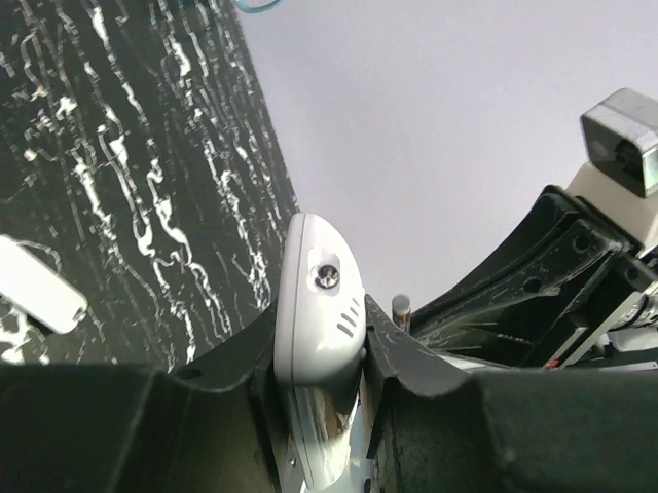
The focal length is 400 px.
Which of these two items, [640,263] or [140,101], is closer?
[640,263]

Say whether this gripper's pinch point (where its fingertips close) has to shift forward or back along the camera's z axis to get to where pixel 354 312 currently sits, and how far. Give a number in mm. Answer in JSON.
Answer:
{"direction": "back", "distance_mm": 62}

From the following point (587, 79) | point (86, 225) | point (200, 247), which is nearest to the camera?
point (86, 225)

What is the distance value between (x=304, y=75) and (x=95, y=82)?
1.612 ft

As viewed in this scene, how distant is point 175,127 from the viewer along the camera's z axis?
402 mm

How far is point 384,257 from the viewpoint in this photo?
0.822 meters

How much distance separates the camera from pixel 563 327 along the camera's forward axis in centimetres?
22.2

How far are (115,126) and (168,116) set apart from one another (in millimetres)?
83

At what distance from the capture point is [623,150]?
192 mm

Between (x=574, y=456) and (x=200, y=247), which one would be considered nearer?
(x=574, y=456)

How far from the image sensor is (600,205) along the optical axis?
0.729 ft

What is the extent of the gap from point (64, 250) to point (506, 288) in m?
0.266

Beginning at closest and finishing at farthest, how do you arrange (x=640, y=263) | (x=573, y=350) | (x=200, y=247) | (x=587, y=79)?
(x=640, y=263) < (x=573, y=350) < (x=200, y=247) < (x=587, y=79)

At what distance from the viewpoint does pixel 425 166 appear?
29.68 inches

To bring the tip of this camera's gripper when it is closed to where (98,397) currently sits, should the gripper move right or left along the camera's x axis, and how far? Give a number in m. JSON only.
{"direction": "left", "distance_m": 0.017}

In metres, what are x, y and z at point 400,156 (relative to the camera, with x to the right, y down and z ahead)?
(0.132, -0.177, 0.756)

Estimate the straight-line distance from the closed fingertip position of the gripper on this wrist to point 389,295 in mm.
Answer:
713

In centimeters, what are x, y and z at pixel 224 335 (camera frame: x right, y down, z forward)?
(-10.7, 8.6, 40.3)

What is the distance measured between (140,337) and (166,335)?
0.094 ft

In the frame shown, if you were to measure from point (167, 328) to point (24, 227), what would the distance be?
0.130m

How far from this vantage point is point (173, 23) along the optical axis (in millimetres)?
445

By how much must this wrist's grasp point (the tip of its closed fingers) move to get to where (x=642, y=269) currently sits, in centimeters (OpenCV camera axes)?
(15.5, -1.0, 4.6)

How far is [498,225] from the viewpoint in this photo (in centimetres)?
76.5

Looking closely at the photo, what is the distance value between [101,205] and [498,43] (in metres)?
0.675

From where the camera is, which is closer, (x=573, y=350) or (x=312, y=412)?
(x=312, y=412)

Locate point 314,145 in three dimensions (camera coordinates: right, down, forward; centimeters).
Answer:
(-3.2, -20.2, 77.3)

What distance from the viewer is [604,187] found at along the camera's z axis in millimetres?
222
